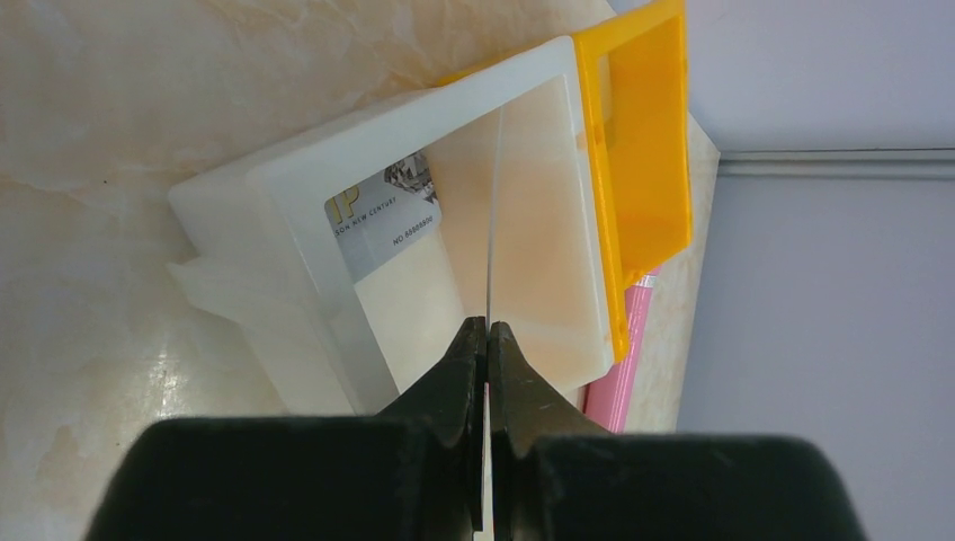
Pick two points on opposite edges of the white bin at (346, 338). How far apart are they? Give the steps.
Real size ≈ 13.7 cm
Edges: (189, 261), (593, 210)
Size in pixels = √((593 − 189)² + (261 − 210)²) = 407 px
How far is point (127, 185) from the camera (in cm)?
13.5
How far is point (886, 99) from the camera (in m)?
0.436
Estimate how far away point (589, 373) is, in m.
0.225
